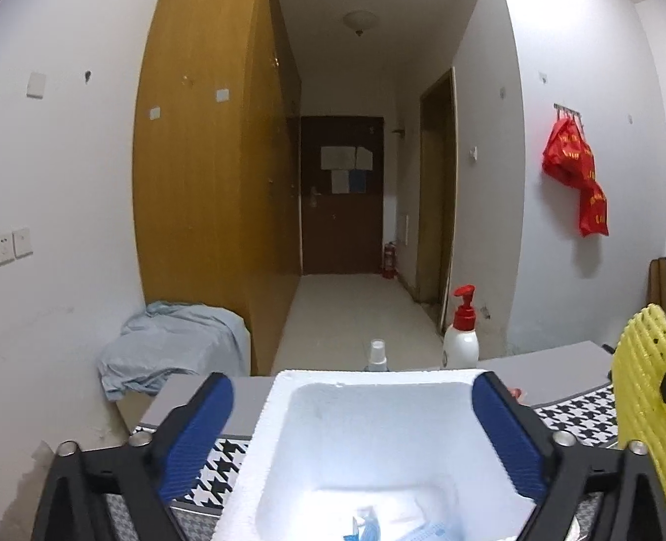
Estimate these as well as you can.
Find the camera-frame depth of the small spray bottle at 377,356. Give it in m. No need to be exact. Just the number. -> 0.4
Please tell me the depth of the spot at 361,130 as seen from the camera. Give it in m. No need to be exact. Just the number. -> 3.5
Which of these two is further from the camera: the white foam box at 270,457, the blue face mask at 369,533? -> blue face mask
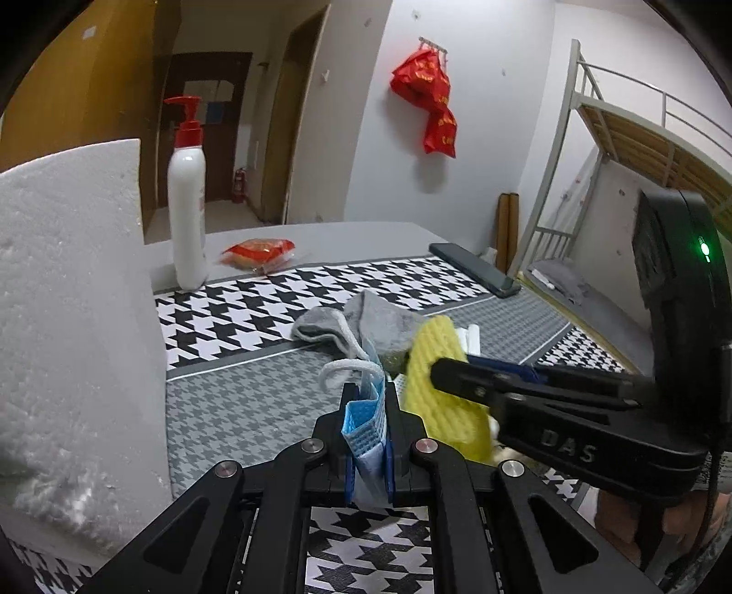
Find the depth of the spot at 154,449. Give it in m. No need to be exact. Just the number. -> 0.1
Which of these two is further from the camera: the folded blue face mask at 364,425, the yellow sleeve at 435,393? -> yellow sleeve
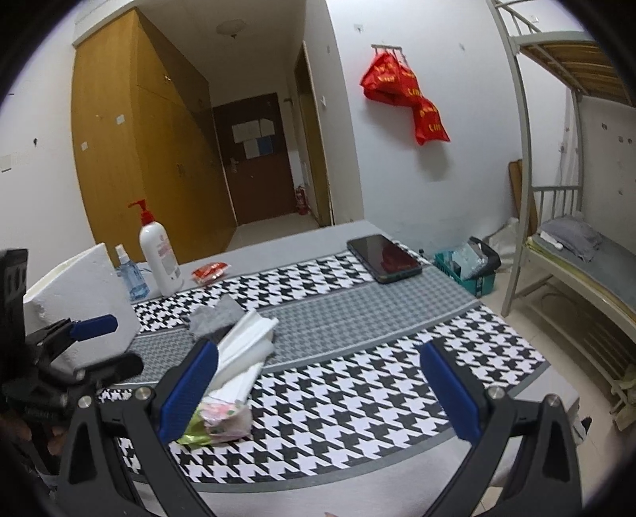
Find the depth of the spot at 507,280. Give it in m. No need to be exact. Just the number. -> 1.4
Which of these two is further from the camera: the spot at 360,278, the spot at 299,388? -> spot at 360,278
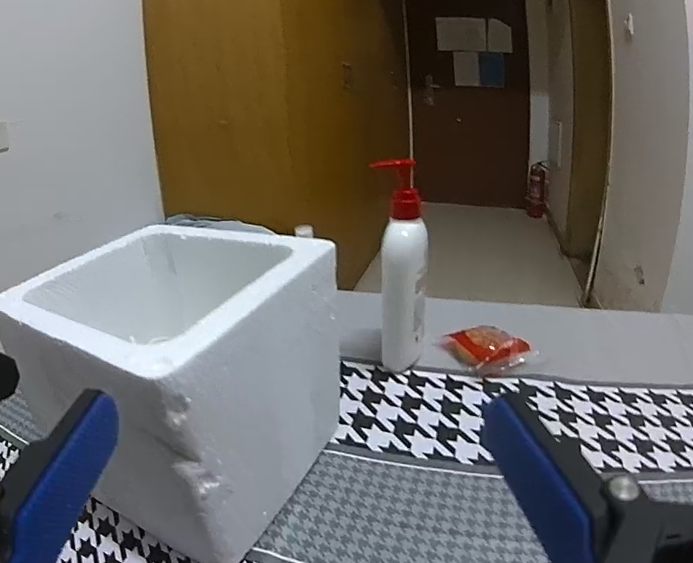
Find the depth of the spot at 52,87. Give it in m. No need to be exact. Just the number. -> 1.1
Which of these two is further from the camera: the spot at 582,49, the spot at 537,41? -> spot at 537,41
